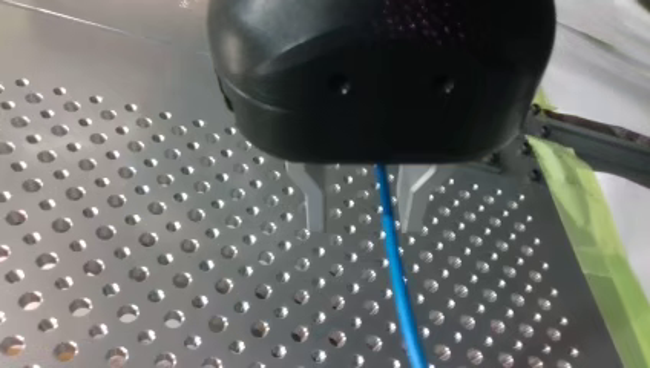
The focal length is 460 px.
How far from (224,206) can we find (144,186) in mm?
44

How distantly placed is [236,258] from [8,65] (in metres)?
0.181

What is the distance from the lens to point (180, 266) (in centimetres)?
23.4

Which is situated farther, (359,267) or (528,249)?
(528,249)

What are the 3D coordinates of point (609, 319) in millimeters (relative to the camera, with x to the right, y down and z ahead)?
(183, 79, 307)

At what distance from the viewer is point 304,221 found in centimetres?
27.5

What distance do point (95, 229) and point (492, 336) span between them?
0.222 m

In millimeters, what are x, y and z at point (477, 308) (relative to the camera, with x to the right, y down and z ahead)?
(88, 66, 278)

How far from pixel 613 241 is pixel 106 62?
0.385 meters

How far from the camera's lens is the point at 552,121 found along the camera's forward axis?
0.452m

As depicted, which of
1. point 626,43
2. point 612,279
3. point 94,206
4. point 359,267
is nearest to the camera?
point 94,206

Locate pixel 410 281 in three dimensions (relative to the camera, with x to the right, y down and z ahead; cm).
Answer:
(4.7, 4.8, 27.3)

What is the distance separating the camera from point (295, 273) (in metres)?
0.252

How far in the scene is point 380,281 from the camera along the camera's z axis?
267 mm

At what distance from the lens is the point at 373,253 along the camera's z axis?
27.7 cm

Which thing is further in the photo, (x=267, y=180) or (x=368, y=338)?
(x=267, y=180)

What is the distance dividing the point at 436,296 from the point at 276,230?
101mm

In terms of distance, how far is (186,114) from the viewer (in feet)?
0.974

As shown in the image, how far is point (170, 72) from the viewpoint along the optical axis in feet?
1.033

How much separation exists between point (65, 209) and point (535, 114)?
39.0 centimetres

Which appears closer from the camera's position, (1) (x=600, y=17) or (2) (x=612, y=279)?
(2) (x=612, y=279)

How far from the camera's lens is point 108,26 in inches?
12.68

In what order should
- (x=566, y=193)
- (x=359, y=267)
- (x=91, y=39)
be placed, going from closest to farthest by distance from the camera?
(x=359, y=267) → (x=91, y=39) → (x=566, y=193)
